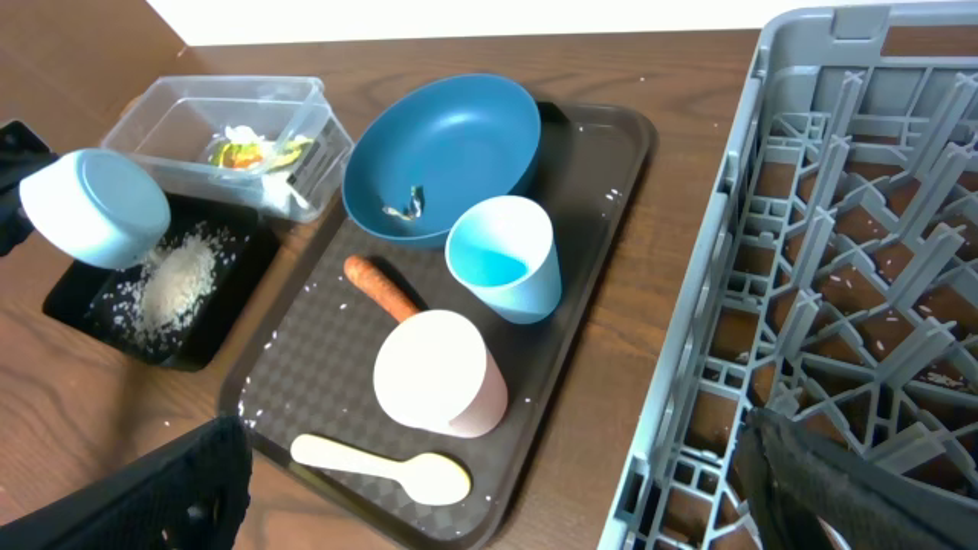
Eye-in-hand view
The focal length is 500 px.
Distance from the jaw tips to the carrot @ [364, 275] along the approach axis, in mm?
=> The carrot @ [364, 275] is 336 mm ahead.
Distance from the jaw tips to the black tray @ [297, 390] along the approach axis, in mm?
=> The black tray @ [297, 390] is 286 mm ahead.
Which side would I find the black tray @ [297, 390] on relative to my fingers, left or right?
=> That's left.
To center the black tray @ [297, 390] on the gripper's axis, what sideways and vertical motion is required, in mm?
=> It's 169 mm to the left and 208 mm down.
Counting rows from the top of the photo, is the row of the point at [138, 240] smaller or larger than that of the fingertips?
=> The row number is smaller for the point at [138, 240].
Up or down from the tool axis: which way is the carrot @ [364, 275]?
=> For pointing at the carrot @ [364, 275], the required vertical shift in the end effector's frame is down.
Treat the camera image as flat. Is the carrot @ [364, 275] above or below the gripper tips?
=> The carrot @ [364, 275] appears above the gripper tips in the camera image.
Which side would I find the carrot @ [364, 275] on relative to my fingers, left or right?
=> I'd say left.
